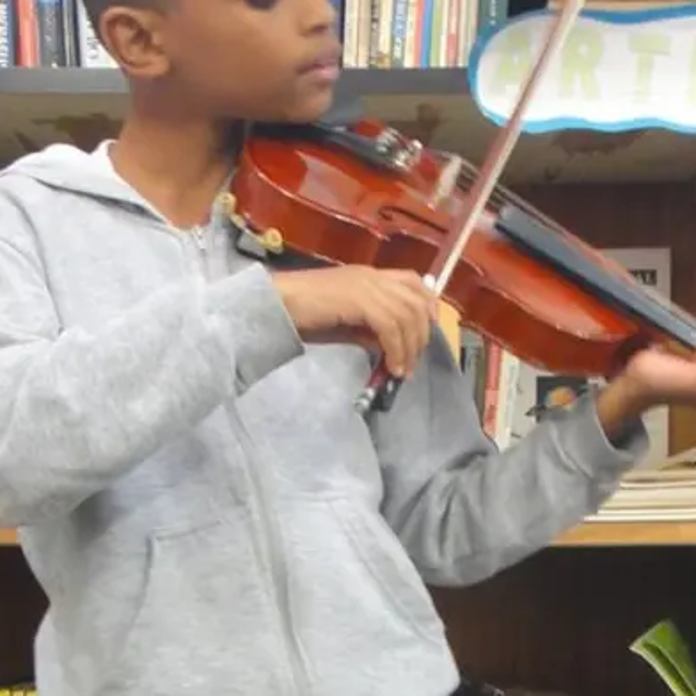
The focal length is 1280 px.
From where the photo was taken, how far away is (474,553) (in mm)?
803

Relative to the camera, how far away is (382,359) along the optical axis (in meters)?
0.62

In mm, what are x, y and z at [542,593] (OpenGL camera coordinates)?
(208, -264, -1378)

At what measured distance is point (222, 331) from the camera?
60 cm

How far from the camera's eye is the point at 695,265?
1371mm

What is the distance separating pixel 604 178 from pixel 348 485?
2.34 feet

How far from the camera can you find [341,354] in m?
0.76

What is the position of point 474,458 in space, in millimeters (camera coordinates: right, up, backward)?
(81, -71, -825)

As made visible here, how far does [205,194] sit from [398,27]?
428 millimetres

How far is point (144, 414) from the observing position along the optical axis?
59cm

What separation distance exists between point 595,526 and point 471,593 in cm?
31

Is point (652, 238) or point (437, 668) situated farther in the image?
point (652, 238)

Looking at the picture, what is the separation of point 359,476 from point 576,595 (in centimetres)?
70

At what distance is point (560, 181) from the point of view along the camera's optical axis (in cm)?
136

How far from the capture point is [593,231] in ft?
4.52

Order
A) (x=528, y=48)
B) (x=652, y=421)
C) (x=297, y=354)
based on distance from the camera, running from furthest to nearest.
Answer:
(x=652, y=421) > (x=528, y=48) > (x=297, y=354)

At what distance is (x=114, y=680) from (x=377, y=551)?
163mm

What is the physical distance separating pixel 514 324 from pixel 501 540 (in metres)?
0.15

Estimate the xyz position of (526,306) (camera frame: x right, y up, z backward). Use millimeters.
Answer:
(99, 23, -715)

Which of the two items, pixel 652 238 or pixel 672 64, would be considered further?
pixel 652 238

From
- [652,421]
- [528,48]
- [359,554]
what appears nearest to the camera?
[359,554]

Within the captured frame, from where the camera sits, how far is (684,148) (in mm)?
1221
